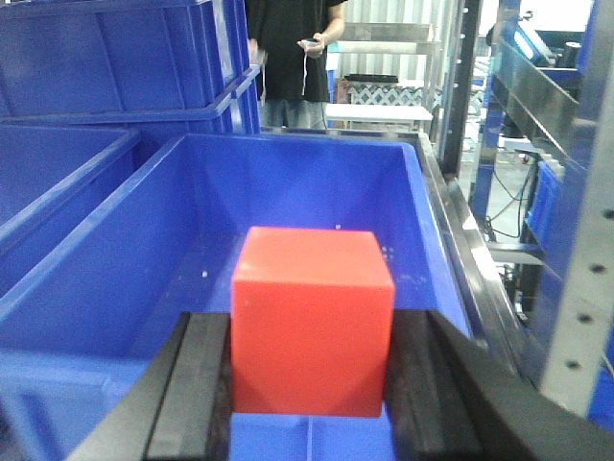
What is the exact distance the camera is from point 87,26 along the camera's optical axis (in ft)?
2.199

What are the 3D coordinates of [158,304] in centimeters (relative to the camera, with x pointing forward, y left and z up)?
(61.4, 19.3, -11.6)

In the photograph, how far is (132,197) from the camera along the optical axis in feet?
1.770

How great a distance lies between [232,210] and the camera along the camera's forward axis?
76.0cm

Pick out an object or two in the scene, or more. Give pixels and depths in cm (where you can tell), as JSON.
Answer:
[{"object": "person", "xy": [288, 49]}, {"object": "red block", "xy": [312, 287], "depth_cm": 9.9}]

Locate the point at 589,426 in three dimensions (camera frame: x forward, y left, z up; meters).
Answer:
(0.070, -0.041, -0.031)

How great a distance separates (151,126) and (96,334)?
0.361 meters

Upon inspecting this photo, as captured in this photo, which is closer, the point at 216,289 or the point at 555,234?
the point at 555,234

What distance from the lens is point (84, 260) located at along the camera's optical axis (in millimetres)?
446

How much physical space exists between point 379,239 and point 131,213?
0.378m

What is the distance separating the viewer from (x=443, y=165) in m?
1.030

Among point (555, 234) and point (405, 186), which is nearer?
point (555, 234)

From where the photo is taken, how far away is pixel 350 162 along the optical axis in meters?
0.708

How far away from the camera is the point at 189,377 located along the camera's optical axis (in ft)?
0.288

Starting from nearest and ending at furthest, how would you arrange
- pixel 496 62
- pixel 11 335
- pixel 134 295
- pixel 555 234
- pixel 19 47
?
pixel 11 335 → pixel 555 234 → pixel 134 295 → pixel 19 47 → pixel 496 62

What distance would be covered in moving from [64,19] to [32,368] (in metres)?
0.539

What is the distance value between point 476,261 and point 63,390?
55.4 cm

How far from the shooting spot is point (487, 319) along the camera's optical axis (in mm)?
585
